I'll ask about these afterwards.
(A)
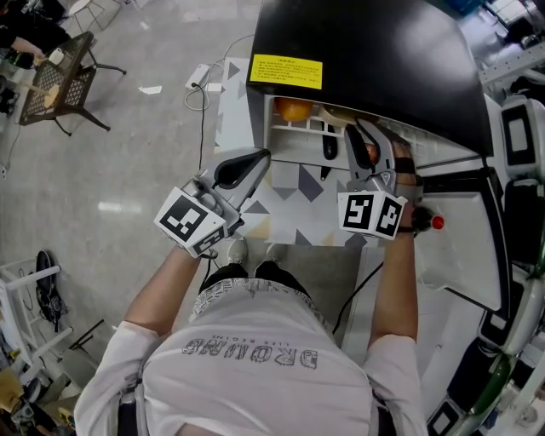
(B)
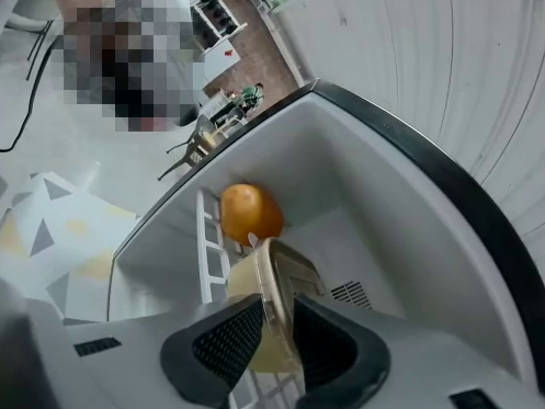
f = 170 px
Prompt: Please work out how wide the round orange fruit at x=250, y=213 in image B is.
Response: 0.067 metres.

